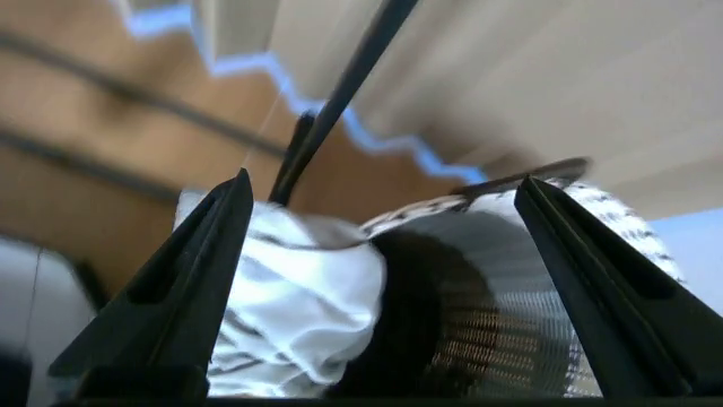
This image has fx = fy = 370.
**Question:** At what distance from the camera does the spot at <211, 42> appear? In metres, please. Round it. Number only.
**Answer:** 0.72

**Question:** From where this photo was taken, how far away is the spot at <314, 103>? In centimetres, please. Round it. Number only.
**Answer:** 79

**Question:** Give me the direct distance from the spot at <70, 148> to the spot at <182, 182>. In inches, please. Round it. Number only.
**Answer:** 7

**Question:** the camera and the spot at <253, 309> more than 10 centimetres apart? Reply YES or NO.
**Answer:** YES

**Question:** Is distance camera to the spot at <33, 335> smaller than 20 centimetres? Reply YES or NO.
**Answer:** NO

